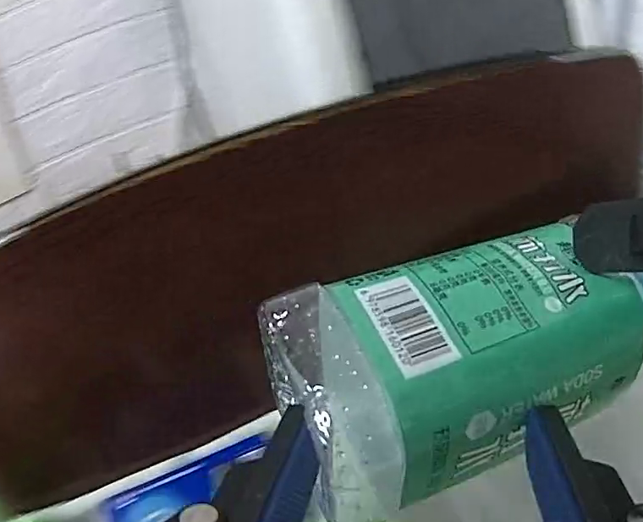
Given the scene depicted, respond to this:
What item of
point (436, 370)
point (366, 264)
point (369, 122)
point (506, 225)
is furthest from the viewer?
point (506, 225)

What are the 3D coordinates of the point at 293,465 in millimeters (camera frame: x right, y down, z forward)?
(-7, 39, 95)

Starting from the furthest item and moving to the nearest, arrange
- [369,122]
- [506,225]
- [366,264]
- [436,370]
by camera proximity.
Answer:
[506,225] → [366,264] → [369,122] → [436,370]

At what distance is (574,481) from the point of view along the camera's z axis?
77 millimetres

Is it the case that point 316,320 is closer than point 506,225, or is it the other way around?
point 316,320

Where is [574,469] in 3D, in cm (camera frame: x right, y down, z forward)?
(4.5, 3.8, 8.1)

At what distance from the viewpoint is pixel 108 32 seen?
0.607m

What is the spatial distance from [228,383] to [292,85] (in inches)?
6.27

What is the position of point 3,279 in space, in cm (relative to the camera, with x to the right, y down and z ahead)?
(-13.7, 0.6, 19.1)

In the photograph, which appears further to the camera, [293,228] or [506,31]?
[506,31]

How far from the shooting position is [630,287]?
11.7cm

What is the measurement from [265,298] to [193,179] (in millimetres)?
71

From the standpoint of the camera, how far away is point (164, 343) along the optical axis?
9.43 inches

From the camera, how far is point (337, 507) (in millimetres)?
114

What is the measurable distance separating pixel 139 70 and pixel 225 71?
0.965 feet

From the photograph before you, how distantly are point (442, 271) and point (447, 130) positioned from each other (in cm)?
14.1

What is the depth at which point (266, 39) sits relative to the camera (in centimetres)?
28.5

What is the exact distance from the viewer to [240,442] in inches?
10.56

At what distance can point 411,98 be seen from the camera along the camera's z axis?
22.8 cm

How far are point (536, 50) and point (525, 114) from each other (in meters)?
0.069

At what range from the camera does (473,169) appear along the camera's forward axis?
0.262 metres

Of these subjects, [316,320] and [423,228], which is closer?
[316,320]

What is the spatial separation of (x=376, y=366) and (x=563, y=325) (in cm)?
4.6
